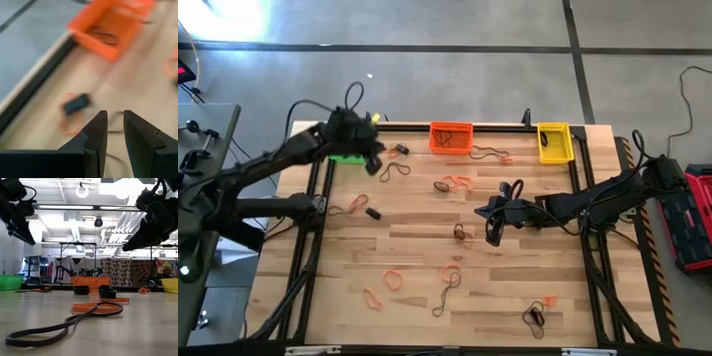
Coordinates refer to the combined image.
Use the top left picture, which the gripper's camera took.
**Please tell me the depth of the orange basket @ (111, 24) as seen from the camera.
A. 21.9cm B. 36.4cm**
B.

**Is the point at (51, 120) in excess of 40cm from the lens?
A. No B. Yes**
A.

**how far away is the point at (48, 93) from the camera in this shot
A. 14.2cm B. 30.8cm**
B.

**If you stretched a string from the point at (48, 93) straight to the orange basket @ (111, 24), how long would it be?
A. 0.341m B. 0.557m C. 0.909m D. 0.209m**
D.

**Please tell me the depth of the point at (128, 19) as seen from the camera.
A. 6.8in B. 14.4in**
B.

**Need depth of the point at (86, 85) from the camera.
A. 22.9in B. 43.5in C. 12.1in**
C.

